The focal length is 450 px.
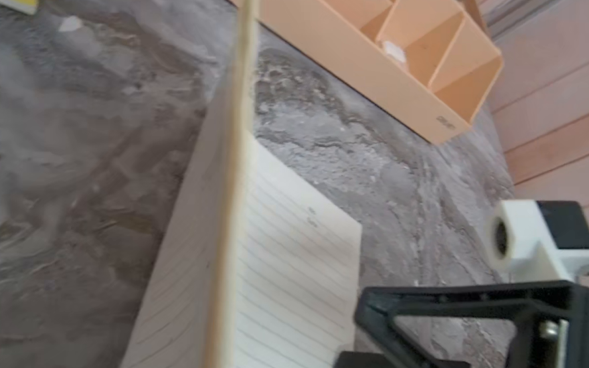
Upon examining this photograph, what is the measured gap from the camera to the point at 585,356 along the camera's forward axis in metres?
0.147

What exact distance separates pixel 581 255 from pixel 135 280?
0.211m

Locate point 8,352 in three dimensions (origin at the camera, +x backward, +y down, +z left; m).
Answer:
(-0.155, 0.052, 0.095)

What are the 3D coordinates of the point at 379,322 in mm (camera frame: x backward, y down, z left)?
(-174, 50, -33)

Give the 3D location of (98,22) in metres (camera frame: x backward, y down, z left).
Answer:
(-0.230, -0.076, 0.098)

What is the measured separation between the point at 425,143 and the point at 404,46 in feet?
0.322

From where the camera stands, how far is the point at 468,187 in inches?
20.28

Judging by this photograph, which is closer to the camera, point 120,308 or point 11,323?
point 11,323

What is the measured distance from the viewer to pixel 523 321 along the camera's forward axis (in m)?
0.162

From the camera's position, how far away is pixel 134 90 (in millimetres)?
229

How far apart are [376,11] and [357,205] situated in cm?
14.7

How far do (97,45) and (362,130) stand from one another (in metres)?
0.222

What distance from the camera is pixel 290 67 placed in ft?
1.108

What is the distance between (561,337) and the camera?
0.150 metres

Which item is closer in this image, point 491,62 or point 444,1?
point 444,1

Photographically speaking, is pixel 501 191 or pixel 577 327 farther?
pixel 501 191

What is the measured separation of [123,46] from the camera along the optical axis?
23.5cm

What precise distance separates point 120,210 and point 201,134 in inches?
2.55

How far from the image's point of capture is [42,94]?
195 mm

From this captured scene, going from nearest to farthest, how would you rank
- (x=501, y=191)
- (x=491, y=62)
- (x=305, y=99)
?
(x=305, y=99), (x=491, y=62), (x=501, y=191)

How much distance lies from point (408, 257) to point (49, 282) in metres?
0.264

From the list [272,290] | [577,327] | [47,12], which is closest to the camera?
[577,327]

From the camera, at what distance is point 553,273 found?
0.214 meters
